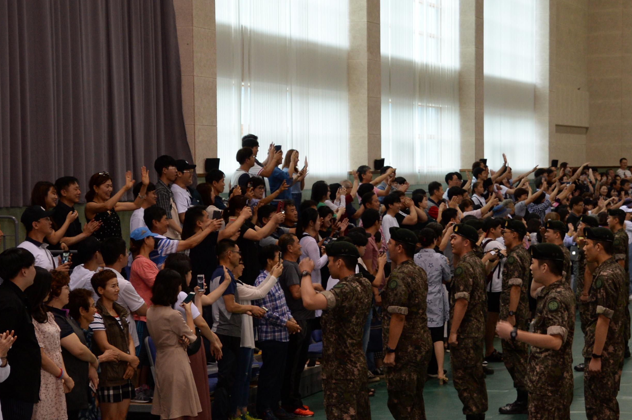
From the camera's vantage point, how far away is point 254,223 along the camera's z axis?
361 inches

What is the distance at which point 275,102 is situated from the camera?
563 inches

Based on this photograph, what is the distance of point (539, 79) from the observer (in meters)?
25.7

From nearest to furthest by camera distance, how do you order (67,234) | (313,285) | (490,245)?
1. (313,285)
2. (67,234)
3. (490,245)

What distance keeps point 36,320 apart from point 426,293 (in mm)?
3210

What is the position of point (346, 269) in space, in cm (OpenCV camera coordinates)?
(22, 43, 611)

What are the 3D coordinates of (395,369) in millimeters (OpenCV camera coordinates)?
(631, 1270, 6736)

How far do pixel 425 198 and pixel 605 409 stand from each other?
5696 millimetres

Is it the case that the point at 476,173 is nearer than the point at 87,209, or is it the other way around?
the point at 87,209

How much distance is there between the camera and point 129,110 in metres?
11.1

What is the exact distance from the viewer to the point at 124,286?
6890 millimetres

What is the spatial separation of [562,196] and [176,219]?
956cm

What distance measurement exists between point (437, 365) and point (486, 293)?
115 cm

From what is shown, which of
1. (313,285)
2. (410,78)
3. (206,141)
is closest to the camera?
(313,285)

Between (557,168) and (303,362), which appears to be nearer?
(303,362)

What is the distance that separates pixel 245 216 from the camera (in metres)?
8.11

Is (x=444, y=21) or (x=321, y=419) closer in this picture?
(x=321, y=419)

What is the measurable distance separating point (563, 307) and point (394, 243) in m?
1.55

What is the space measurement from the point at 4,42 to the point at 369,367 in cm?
548

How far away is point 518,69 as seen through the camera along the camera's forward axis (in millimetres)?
24604

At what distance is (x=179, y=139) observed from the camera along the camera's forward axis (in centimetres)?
1202

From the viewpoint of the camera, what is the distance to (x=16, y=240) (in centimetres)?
833

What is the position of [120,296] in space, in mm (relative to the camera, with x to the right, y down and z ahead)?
(-1590, 700, 6942)
